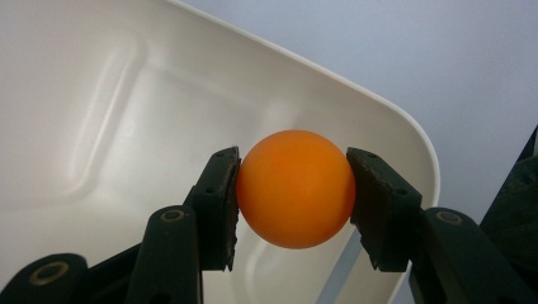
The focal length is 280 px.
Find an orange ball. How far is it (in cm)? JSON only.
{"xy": [296, 180], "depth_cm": 8.4}
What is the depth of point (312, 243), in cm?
8.8
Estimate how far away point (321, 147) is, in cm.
9.3
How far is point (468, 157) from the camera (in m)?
0.241
